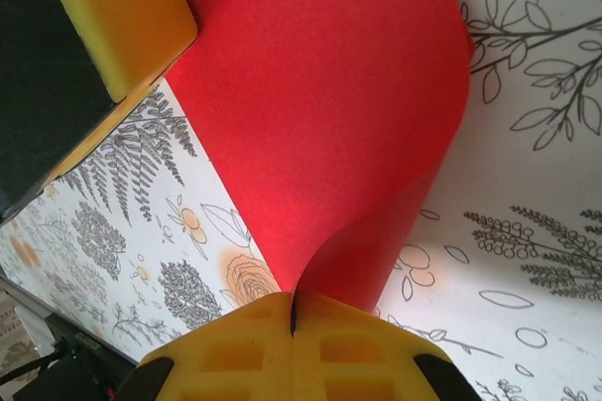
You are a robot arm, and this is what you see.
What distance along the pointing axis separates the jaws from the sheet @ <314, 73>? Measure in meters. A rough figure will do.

It's 0.03 meters.

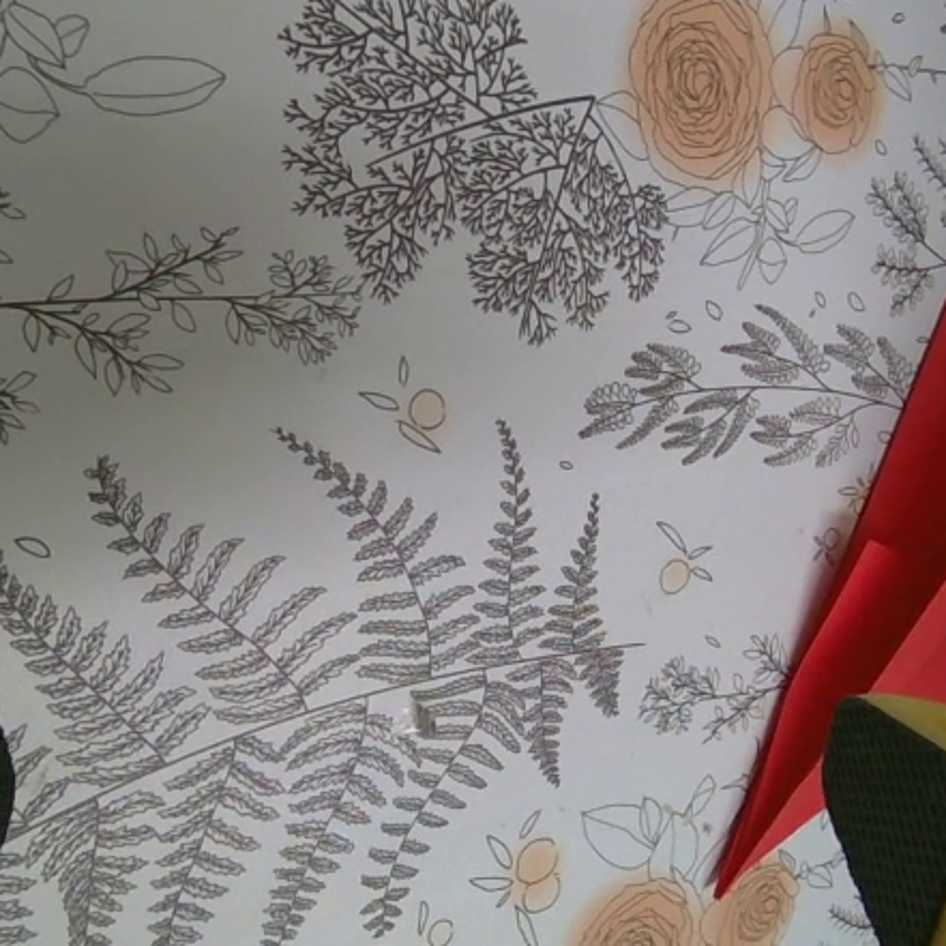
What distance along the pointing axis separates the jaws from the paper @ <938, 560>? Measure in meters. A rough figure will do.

It's 0.11 meters.

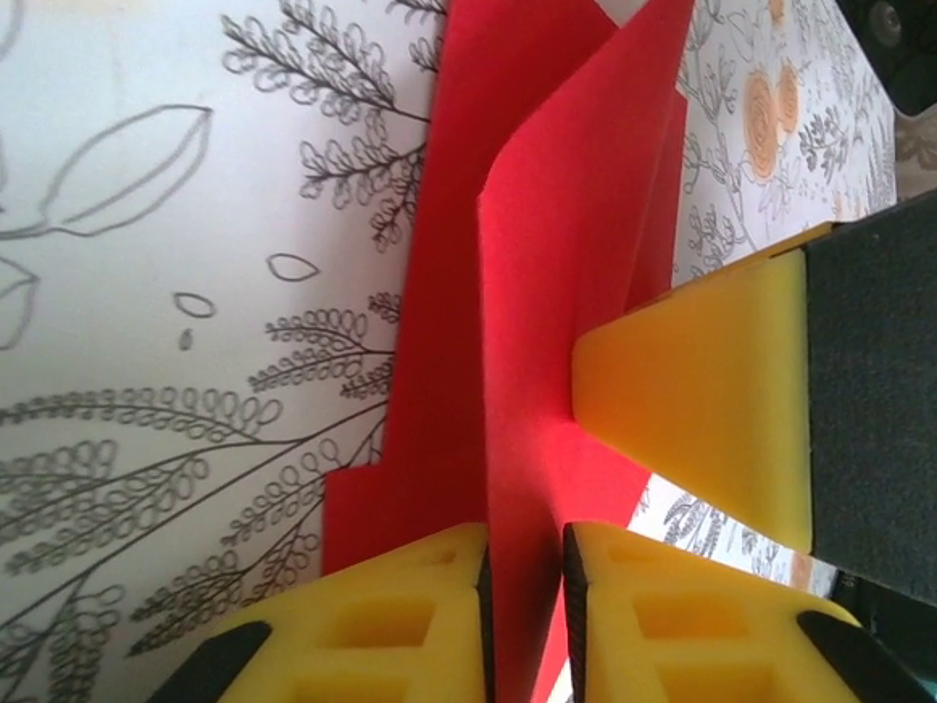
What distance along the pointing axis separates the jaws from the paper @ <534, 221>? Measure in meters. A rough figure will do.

It's 0.03 meters.

